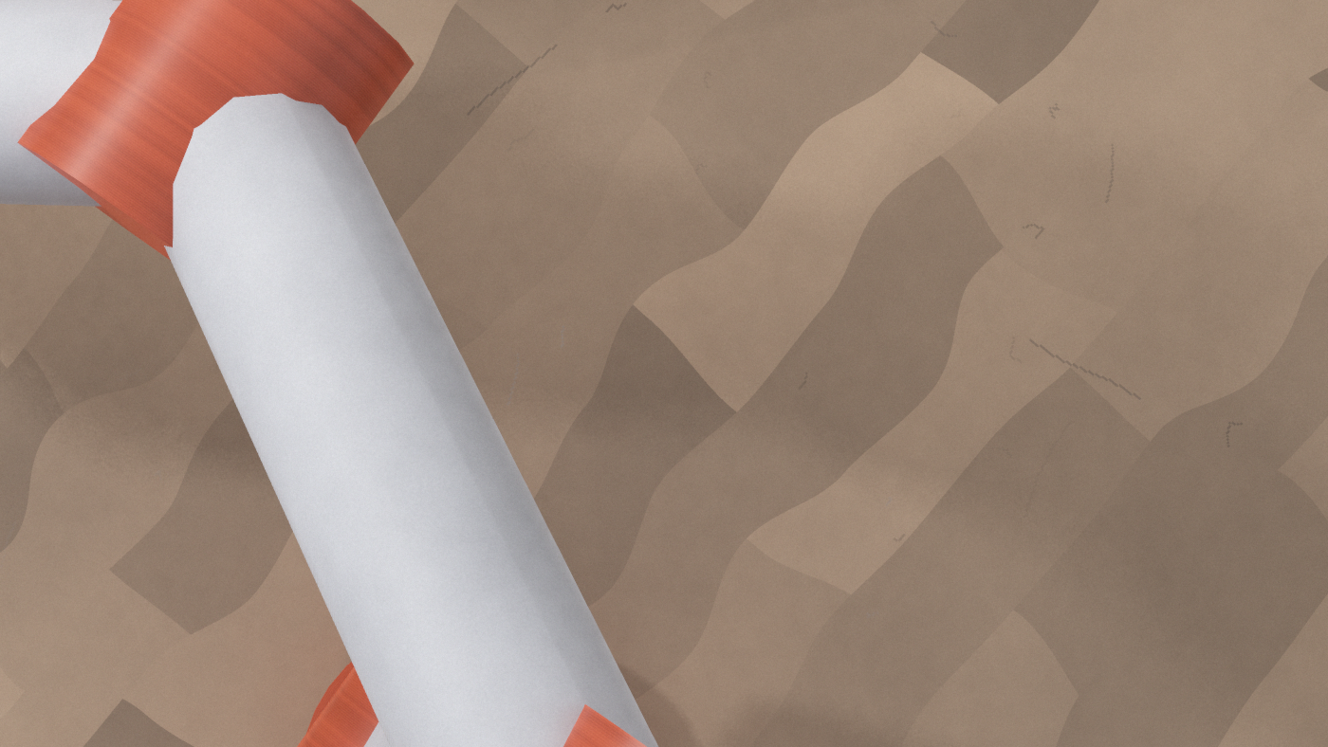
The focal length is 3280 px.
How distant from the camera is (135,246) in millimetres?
1095

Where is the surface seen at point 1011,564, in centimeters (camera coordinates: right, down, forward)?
(11.4, 6.3, 107.8)

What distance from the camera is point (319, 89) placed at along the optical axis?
869 millimetres

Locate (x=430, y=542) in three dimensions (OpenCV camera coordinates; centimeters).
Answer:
(-5.6, 4.0, 78.2)

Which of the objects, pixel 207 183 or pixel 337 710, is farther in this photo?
pixel 337 710

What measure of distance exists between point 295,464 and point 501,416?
279 millimetres

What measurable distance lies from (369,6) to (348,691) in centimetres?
26.7

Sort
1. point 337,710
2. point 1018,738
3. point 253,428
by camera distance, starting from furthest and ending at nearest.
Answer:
point 1018,738 → point 337,710 → point 253,428

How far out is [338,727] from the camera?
0.941 m

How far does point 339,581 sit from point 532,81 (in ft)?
1.123

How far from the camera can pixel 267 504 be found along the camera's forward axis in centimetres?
108.3

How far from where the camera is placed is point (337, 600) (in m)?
0.796

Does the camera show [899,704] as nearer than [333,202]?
No

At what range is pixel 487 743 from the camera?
75.3 centimetres

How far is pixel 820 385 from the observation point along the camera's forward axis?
108.6 cm

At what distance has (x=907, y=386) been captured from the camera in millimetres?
1086

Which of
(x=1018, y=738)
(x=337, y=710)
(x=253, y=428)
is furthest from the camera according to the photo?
(x=1018, y=738)

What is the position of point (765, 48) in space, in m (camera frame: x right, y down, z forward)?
(0.034, -0.109, 1.102)

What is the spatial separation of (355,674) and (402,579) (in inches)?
7.08

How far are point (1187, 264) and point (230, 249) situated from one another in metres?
0.381

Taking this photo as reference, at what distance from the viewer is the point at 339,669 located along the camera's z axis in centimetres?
107.5

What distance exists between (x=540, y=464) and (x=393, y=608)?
0.307m
